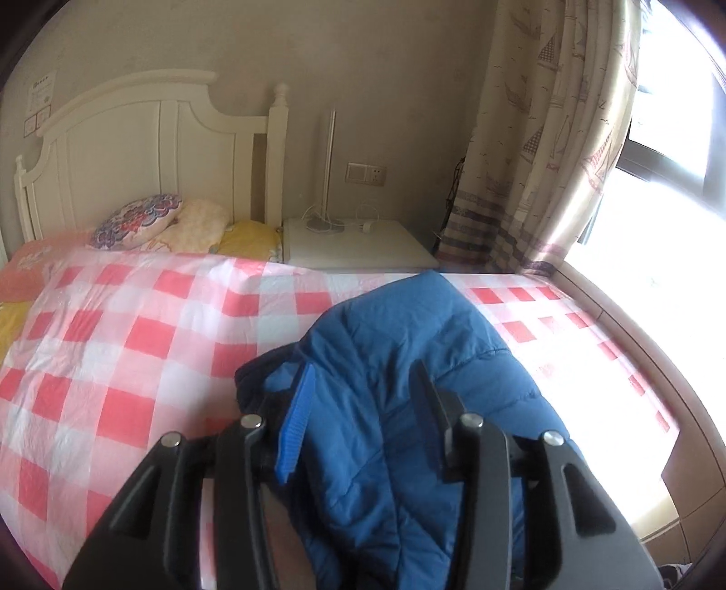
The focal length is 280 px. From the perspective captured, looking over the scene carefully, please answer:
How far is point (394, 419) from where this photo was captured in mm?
180

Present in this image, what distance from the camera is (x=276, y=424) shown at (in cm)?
7.8

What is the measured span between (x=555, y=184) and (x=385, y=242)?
0.636m

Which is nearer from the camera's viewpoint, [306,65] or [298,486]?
[298,486]

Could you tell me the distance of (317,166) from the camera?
1027 mm

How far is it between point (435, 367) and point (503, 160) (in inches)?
38.48

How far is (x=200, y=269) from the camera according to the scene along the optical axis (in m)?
0.392

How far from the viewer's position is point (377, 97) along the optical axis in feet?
2.987

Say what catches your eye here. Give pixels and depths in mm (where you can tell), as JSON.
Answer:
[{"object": "white headboard", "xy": [135, 150]}, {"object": "white nightstand", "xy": [363, 245], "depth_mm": 974}, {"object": "red-and-white checked bed cover", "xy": [135, 354], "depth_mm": 229}, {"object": "blue quilted puffer jacket", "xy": [399, 363], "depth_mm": 204}, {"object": "patterned curtain", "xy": [544, 135], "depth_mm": 583}]

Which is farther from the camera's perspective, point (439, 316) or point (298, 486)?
point (439, 316)

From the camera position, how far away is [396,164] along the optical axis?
3.623 feet

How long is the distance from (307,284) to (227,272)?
0.139 m

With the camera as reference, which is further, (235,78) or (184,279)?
(235,78)

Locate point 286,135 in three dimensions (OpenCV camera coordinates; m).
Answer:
(-0.288, -0.621, 0.912)

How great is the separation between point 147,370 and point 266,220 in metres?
0.924

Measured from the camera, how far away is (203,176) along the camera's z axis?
34.66 inches

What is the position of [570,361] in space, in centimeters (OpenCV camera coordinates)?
(36.8, 11.2, 38.7)

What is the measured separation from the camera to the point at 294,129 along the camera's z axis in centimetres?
91.1
